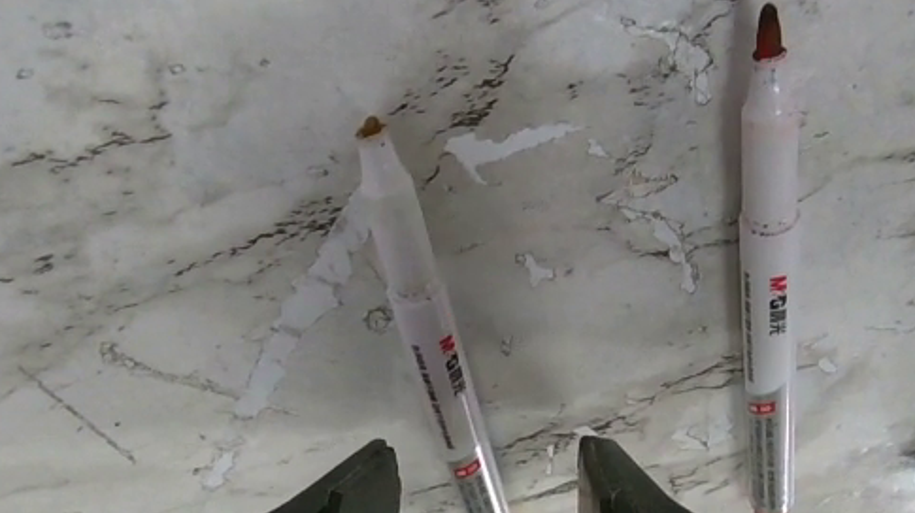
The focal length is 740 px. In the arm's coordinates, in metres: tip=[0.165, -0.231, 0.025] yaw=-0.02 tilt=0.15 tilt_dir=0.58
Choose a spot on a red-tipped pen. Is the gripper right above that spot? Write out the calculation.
Red-tipped pen: pixel (768, 44)
Where the gripper would land: (484, 440)
Offset right in the image ≈ 0.041 m
Offset up in the image ≈ 0.079 m
Image right, in the arm's axes = (cos(yaw), sin(yaw)) = (cos(-0.02), sin(-0.02)) = (1.000, -0.020)
Image up, in the arm's axes = (-sin(yaw), cos(yaw)) = (0.020, 1.000)
Move = offset right × image right + offset up × image up = 0.041 × (1.000, -0.020) + 0.079 × (0.020, 1.000) = (0.043, 0.078) m
Goal = tip + move = (0.165, -0.231) + (0.043, 0.078) = (0.208, -0.153) m
Distance to move = √(0.043² + 0.078²) = 0.089 m
Lined up (within 0.02 m)? 0.089 ≥ 0.02, so no
